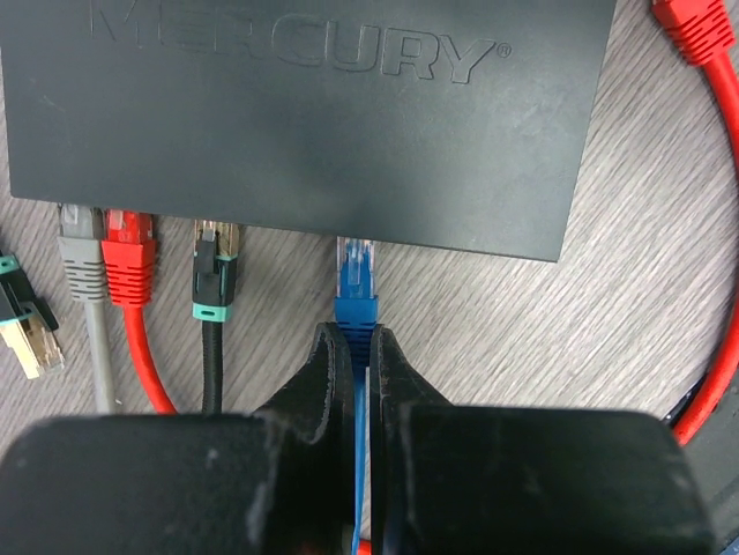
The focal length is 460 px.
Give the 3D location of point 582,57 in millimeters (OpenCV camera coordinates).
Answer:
(55, -58, 116)

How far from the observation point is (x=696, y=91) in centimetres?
14.0

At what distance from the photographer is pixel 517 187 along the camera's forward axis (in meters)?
0.124

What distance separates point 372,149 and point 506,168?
37 mm

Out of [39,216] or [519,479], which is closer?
[519,479]

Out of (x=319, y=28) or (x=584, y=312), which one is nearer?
(x=319, y=28)

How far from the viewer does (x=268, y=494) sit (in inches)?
1.37

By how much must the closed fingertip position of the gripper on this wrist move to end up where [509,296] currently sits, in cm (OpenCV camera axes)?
(5.2, -1.2, 0.8)

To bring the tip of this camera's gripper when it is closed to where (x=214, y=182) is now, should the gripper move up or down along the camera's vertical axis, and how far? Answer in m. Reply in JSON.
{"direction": "up", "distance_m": 0.045}

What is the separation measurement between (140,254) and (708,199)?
18.4cm

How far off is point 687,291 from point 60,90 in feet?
0.669

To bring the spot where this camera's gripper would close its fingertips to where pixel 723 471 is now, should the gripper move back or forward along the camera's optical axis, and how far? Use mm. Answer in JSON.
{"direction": "forward", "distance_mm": 21}

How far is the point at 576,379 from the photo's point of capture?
0.539 feet

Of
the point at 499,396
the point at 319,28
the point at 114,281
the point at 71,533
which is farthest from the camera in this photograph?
the point at 499,396

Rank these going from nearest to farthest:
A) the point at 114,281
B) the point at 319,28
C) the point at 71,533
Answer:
the point at 71,533, the point at 319,28, the point at 114,281

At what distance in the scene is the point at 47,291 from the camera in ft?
0.525

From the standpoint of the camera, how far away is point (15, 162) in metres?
0.125

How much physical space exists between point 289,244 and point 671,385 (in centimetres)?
14.7

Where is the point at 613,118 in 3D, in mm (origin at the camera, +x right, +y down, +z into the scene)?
(77, -51, 142)

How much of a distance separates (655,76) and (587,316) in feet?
0.259

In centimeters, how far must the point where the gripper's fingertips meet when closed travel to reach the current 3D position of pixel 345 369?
4.7

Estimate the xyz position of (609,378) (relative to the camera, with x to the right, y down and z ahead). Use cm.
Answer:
(8.7, 3.6, 16.4)

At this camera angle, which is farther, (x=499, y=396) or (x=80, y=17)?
(x=499, y=396)

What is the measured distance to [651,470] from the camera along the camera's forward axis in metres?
0.032

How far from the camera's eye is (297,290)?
15.8cm

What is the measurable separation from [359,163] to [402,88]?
2.2 centimetres

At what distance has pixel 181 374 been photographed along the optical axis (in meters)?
0.167
